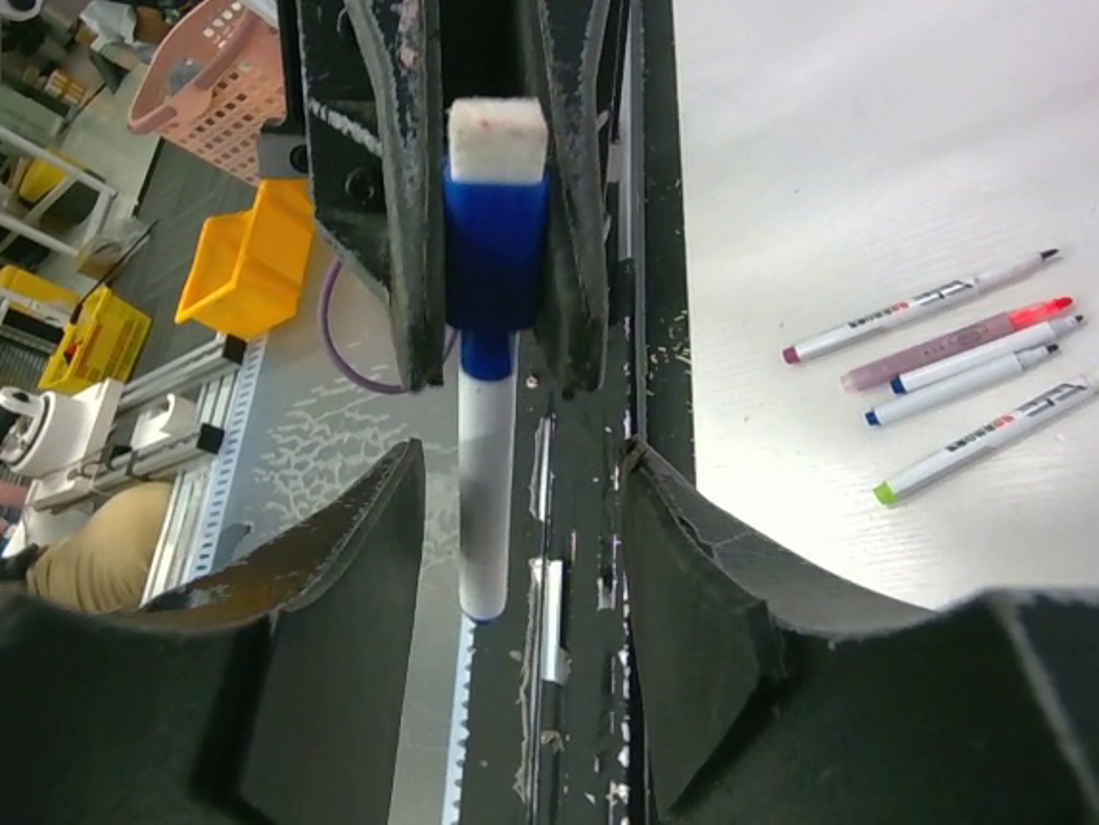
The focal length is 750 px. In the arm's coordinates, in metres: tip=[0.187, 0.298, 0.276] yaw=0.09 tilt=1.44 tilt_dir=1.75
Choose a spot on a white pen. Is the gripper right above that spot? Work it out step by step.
White pen: pixel (896, 315)
Spot straight below the gripper: (881, 639)
Offset right in the image ≈ 0.044 m
Offset up in the image ≈ 0.153 m
Image right, in the arm's axes = (cos(yaw), sin(yaw)) = (cos(0.09), sin(0.09)) = (0.996, 0.090)
Image up, in the arm's axes = (-sin(yaw), cos(yaw)) = (-0.090, 0.996)
Move = offset right * image right + offset up * image up = 0.044 * (0.996, 0.090) + 0.153 * (-0.090, 0.996) = (0.030, 0.156) m
Target = tip + move = (0.187, 0.298) + (0.030, 0.156) = (0.217, 0.454) m
Distance to move = sqrt(0.030^2 + 0.156^2) = 0.159 m
Lined up (within 0.02 m)? 0.159 >= 0.02, so no
